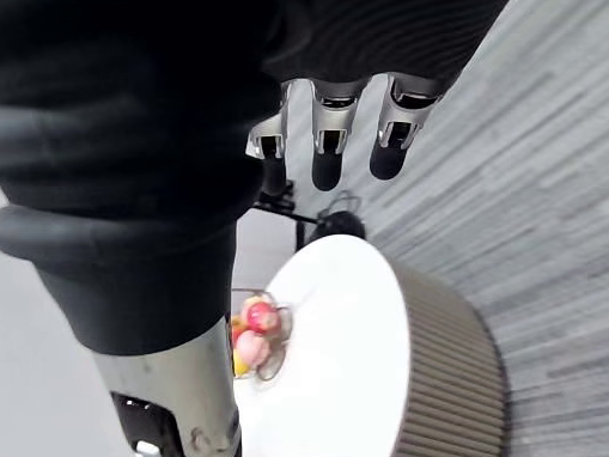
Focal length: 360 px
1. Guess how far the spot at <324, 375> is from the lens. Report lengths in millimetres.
622
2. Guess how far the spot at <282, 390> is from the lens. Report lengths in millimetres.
670
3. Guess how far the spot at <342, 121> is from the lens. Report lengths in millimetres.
165
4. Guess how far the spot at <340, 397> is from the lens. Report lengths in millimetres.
583
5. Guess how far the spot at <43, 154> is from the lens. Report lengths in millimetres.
47
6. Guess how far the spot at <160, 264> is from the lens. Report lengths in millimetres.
60
